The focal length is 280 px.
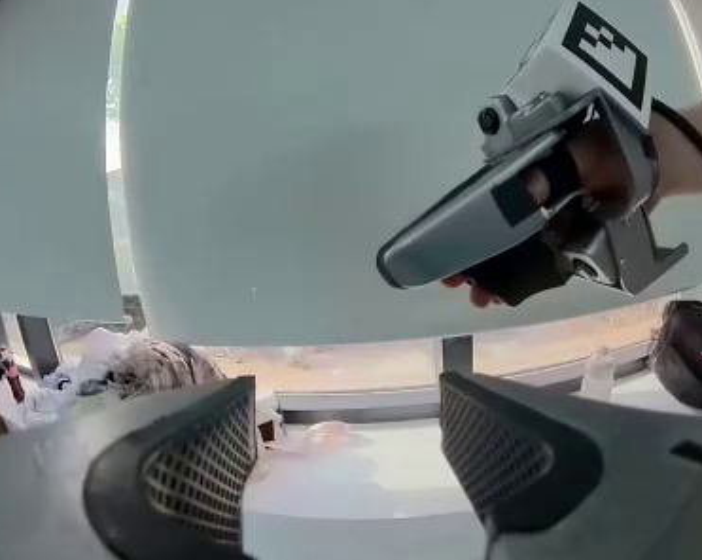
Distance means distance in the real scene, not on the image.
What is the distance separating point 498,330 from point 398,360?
0.36 metres

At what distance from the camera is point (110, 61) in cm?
52.6

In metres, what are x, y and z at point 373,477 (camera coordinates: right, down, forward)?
(0.050, 0.449, 0.594)

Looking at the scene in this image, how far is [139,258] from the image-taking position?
0.66 meters

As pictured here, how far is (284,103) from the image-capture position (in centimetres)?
53.7

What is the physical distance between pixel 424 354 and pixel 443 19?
0.91m

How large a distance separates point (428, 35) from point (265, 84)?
1.255 ft

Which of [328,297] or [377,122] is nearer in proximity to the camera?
[377,122]

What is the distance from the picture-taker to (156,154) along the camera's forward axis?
58.5cm

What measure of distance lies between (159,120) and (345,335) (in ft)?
2.29

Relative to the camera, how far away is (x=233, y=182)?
0.59 m

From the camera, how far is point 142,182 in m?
0.61

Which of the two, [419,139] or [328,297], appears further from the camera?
[328,297]

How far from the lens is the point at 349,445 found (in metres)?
0.70

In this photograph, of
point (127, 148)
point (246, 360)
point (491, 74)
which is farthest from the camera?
point (246, 360)

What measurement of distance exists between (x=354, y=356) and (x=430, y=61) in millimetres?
857

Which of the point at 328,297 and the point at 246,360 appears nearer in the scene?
the point at 328,297

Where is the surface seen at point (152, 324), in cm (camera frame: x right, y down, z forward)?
(-54.4, 13.6, 70.2)

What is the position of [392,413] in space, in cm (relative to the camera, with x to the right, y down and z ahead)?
(11.6, 38.0, 78.4)

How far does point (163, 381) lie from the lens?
1.914 feet

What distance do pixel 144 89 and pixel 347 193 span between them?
2.012 feet

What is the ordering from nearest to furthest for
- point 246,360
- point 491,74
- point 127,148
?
point 491,74
point 127,148
point 246,360

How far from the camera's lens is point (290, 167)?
571 mm
